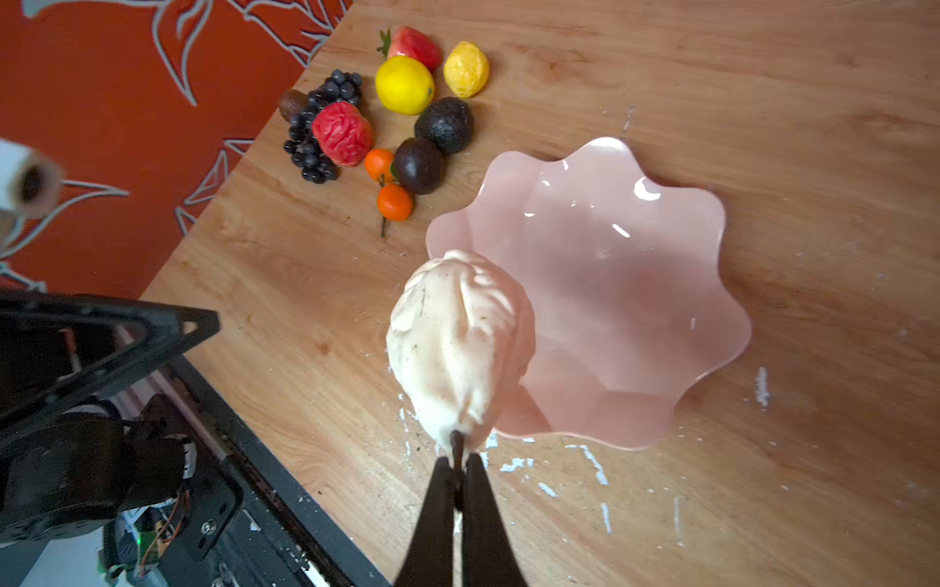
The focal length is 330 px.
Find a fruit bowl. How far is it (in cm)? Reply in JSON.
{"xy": [608, 243], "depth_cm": 32.1}
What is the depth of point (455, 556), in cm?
29.3
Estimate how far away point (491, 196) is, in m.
0.335
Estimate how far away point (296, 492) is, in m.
0.349
